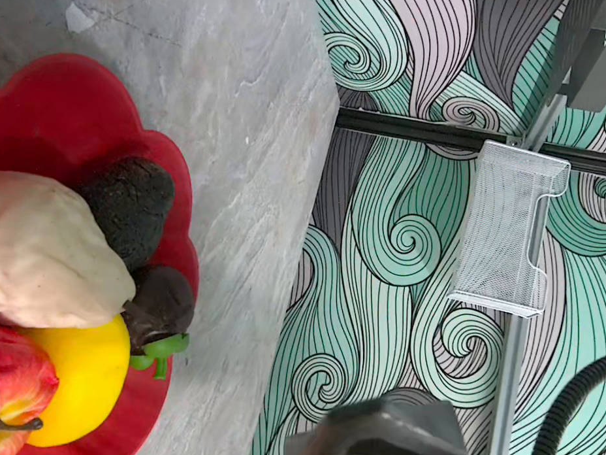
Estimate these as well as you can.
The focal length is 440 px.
Input: Which lies at the greater depth: the surface at (424, 216) or the surface at (159, 93)?
Output: The surface at (424, 216).
Input: Depth estimate for the surface at (376, 19), please.
Output: 26.6 in.
Input: Please report the distance between the lens and the surface at (518, 34).
Output: 23.9 in.
